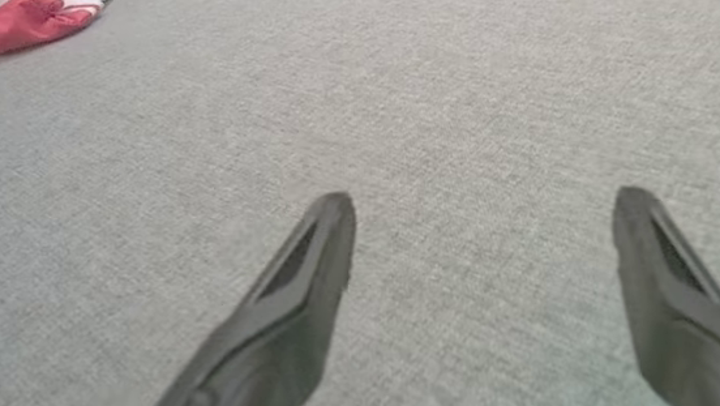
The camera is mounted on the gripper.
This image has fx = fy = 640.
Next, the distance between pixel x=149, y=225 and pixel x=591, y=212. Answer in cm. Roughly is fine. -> Estimated: 12 centimetres.
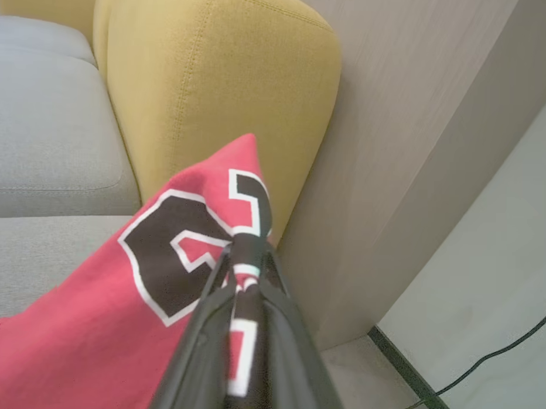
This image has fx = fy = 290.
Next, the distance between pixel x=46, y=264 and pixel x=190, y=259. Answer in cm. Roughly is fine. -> Estimated: 26 centimetres.
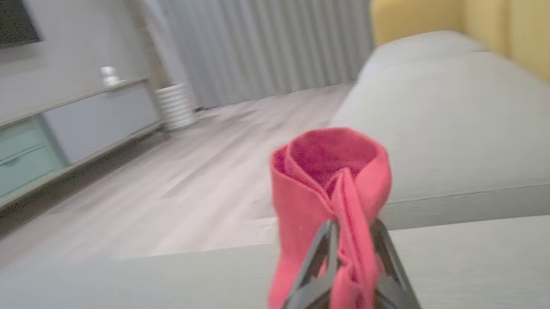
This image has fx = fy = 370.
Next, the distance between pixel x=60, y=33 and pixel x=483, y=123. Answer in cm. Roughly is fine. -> Estimated: 298 centimetres.
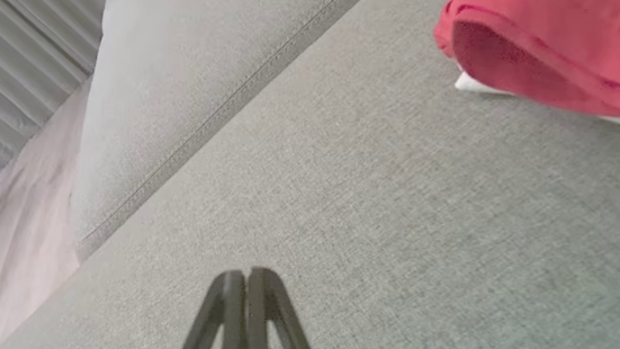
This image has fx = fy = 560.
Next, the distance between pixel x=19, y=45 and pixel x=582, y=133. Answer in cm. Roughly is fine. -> Estimated: 375 centimetres.
